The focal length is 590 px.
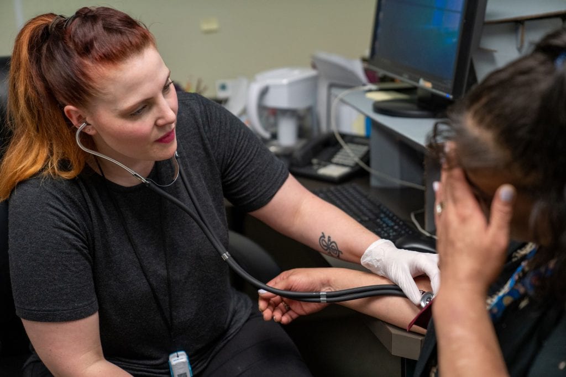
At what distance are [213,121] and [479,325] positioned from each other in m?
0.77

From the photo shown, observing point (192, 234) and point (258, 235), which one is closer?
point (192, 234)

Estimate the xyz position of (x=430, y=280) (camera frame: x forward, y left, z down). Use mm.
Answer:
(1105, -277, 174)

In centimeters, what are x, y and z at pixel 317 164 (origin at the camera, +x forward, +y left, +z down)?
(198, -12, -8)

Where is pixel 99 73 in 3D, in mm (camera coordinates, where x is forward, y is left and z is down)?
(1041, 326, -204)

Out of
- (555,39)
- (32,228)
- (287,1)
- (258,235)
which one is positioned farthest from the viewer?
(287,1)

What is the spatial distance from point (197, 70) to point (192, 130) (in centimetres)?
122

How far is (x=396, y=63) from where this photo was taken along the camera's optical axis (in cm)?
179

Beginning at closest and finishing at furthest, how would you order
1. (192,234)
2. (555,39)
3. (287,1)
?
1. (555,39)
2. (192,234)
3. (287,1)

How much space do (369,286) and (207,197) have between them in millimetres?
401

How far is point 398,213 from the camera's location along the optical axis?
5.25 feet

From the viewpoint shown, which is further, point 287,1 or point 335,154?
point 287,1

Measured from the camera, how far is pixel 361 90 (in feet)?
6.54

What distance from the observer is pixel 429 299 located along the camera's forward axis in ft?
3.44

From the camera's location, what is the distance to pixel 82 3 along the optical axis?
2240 millimetres

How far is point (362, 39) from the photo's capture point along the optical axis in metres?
2.55

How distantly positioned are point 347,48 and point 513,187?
1927 mm

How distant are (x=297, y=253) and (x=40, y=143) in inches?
32.8

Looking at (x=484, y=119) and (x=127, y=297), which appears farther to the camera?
(x=127, y=297)

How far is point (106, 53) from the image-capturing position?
3.43ft

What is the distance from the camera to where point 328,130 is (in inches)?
86.7

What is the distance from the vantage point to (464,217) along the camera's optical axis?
760 millimetres

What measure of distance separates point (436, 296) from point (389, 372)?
45 centimetres
